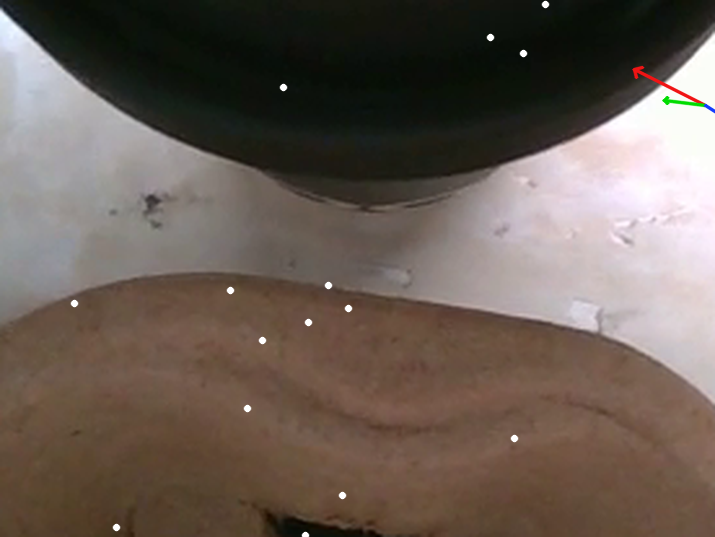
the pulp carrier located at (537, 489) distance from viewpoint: 4.9in
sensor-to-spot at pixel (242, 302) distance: 4.3in
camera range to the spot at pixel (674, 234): 8.0in
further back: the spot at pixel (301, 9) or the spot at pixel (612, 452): The spot at pixel (612, 452)
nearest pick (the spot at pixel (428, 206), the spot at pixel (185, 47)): The spot at pixel (185, 47)
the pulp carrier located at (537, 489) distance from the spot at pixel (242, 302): 1.7in
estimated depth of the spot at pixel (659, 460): 4.3in
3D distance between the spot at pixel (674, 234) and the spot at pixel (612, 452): 4.0in
